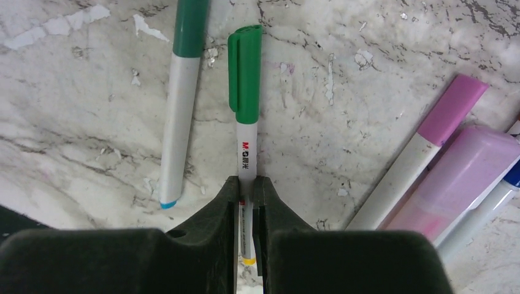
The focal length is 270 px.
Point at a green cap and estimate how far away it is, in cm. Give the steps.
Pixel: (244, 40)
Opposite edges: (241, 123), (245, 27)
Apparent size = √((245 − 241)² + (123 − 27)²) = 96 px
Real size ≈ 4.0 cm
Depth = focal length × real size ÷ apparent size = 270 × 4.0 ÷ 96 = 11.2 cm
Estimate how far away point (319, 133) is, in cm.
13.5
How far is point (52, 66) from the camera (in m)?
0.135
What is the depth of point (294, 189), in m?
0.155
